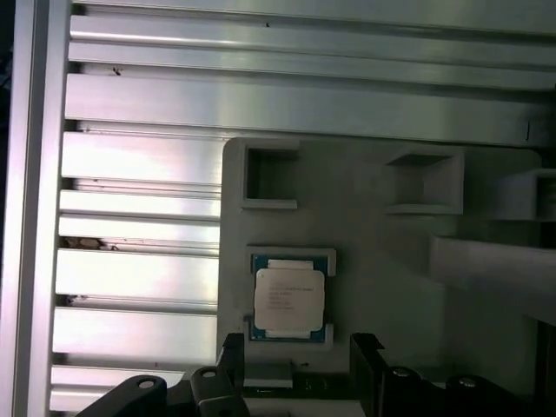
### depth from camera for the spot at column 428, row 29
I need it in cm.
about 23.7 cm

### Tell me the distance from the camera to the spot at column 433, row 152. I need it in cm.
about 19.5 cm

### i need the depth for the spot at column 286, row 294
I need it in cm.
about 21.4 cm

